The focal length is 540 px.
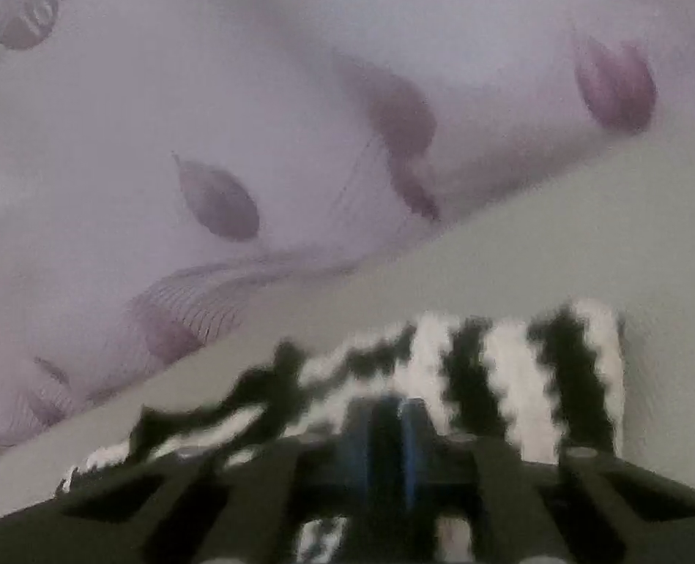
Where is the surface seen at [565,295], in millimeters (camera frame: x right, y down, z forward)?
(104, 6, 248)

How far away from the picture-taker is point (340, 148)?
1.233 ft

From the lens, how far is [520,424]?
18.7 centimetres

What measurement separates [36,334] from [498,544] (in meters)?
0.560

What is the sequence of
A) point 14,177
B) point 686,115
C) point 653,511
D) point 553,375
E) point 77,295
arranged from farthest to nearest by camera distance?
point 77,295
point 14,177
point 686,115
point 553,375
point 653,511

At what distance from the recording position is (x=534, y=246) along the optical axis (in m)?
0.292

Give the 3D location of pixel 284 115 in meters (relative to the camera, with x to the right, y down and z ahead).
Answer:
(-0.045, -0.117, 0.369)

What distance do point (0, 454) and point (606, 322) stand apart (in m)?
0.818

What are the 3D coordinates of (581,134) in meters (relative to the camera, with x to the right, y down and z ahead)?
(0.155, -0.099, 0.330)

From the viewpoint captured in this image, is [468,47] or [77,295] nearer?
[468,47]

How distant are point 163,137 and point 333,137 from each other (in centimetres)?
13.2

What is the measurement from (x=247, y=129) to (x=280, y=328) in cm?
14.6

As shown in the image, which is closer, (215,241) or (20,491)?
(215,241)

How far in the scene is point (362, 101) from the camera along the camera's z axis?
0.343 metres

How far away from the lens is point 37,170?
1.349 ft

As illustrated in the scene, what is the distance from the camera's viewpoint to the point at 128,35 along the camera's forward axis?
348 millimetres

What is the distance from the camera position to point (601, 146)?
329mm

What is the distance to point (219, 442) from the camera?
317mm

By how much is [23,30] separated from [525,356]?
16.86 inches

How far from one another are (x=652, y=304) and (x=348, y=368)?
15.5 cm

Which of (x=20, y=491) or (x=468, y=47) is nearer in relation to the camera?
(x=468, y=47)

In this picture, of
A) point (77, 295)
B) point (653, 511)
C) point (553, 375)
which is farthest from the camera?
point (77, 295)

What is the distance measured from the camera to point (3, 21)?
1.125 ft
